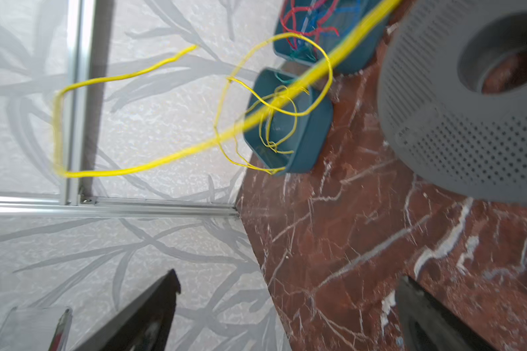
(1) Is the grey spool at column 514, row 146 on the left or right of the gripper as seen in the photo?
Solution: right
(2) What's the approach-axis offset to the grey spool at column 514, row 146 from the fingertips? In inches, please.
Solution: 2.9
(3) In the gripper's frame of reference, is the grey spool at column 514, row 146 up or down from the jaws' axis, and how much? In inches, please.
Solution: up 1.1
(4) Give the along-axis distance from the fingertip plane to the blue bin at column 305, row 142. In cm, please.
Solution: 27.7
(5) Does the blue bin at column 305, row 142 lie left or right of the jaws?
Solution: right
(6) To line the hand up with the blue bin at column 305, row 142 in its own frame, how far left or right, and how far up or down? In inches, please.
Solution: right 1.4 / down 2.0
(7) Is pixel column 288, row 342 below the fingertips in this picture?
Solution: yes
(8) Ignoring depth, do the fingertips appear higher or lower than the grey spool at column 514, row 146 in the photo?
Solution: lower
